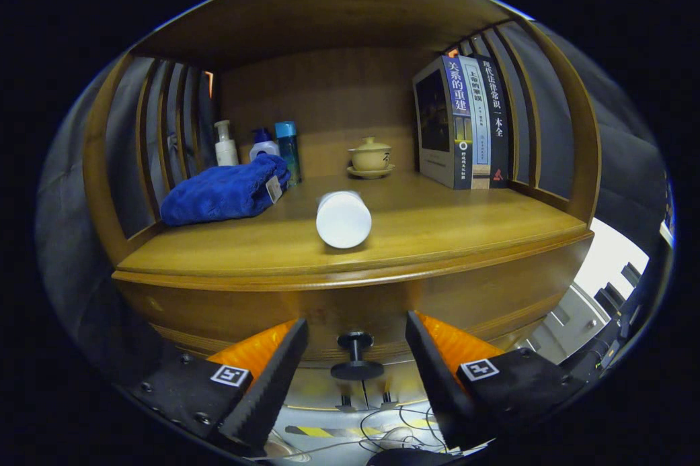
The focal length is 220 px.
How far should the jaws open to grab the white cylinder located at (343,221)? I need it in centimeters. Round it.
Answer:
4 cm.
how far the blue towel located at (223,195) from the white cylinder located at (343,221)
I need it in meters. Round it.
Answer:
0.18 m.
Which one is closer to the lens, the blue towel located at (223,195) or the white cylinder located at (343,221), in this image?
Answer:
The white cylinder.
